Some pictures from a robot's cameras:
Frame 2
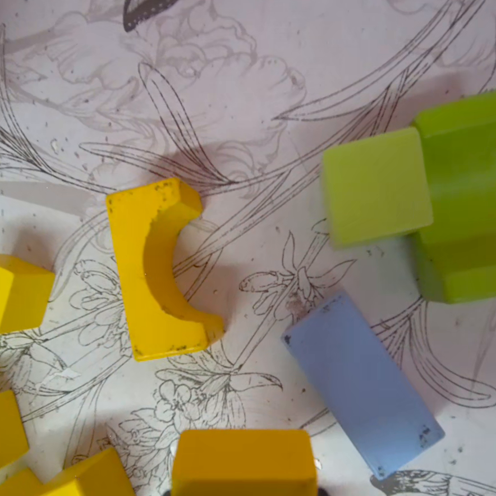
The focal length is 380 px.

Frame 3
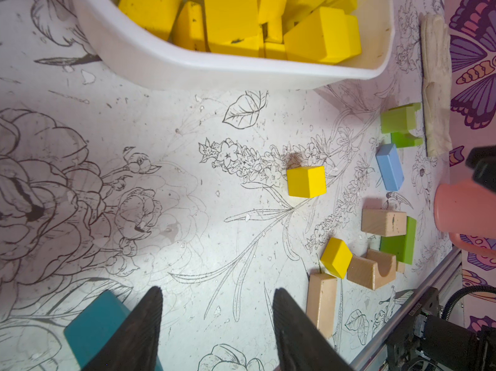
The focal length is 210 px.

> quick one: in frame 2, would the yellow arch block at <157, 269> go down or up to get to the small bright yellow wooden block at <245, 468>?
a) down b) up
a)
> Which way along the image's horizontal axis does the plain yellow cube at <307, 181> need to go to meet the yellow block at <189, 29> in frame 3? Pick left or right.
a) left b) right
a)
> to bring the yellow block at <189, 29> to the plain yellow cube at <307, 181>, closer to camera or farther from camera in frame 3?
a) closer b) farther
b)
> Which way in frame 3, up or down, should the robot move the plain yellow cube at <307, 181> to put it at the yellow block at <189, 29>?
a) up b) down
a)
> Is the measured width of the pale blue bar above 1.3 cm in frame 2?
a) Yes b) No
a)
